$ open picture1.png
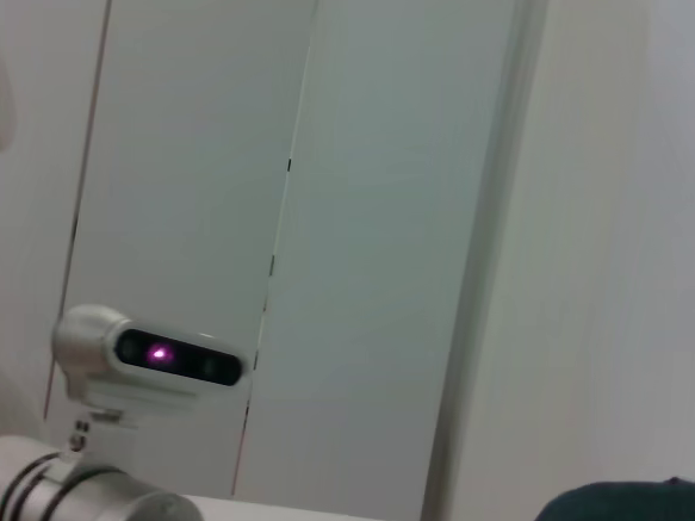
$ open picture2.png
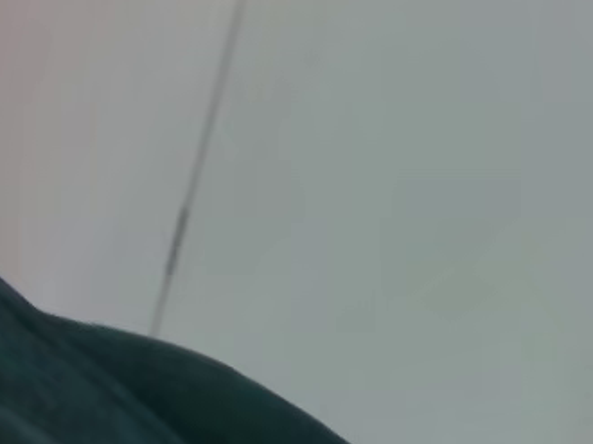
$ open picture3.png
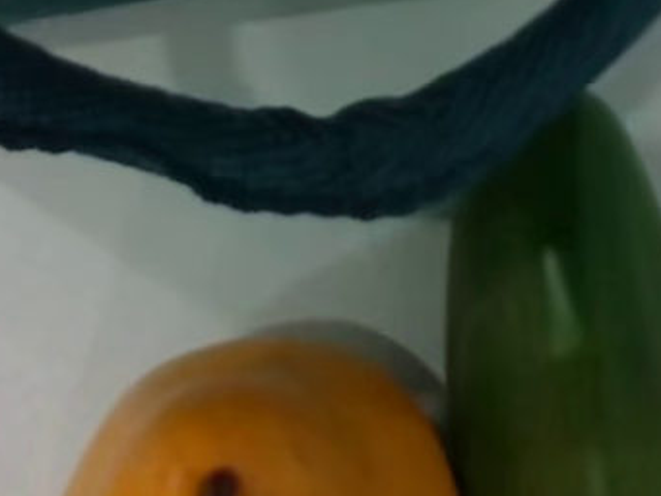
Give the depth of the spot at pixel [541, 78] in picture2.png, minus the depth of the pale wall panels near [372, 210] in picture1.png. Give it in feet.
-2.4ft
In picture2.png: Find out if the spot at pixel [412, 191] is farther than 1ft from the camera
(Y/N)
Y
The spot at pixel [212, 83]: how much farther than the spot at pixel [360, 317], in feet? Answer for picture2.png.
0.4ft
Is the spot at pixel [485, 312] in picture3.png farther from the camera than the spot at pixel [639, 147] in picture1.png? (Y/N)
N
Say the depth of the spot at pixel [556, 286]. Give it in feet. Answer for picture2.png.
1.6ft
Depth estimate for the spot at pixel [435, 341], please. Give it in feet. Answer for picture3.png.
0.8ft
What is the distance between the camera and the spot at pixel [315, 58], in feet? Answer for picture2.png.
2.0ft
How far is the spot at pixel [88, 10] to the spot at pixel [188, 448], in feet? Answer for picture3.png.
0.4ft
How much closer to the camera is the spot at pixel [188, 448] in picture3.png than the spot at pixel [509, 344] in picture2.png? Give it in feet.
1.1ft
